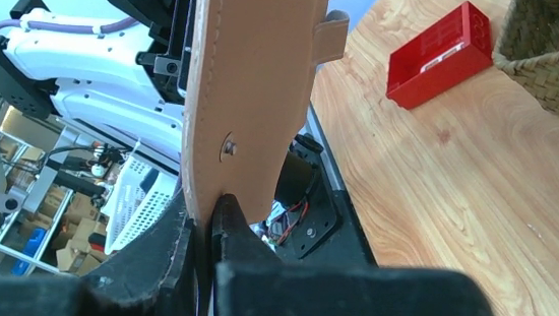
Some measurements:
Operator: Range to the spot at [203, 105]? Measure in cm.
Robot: Close to 10 cm.
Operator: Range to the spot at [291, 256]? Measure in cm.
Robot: Close to 51 cm.
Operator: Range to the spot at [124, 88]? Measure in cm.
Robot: Close to 46 cm.
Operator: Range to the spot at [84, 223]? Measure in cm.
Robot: Close to 395 cm.
